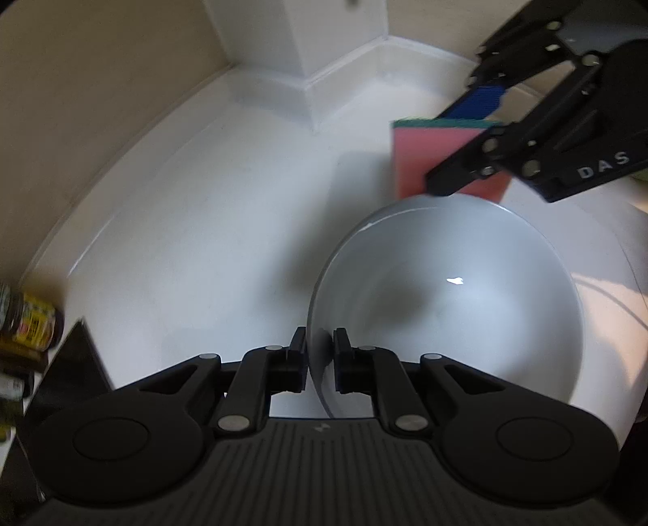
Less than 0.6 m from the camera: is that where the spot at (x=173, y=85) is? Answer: yes
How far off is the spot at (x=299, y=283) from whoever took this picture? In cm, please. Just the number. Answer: 26.0
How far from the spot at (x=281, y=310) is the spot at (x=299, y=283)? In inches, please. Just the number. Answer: 1.1
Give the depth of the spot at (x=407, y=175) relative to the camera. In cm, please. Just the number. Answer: 18.0
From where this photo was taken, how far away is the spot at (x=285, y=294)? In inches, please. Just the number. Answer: 10.2
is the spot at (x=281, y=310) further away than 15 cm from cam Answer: yes
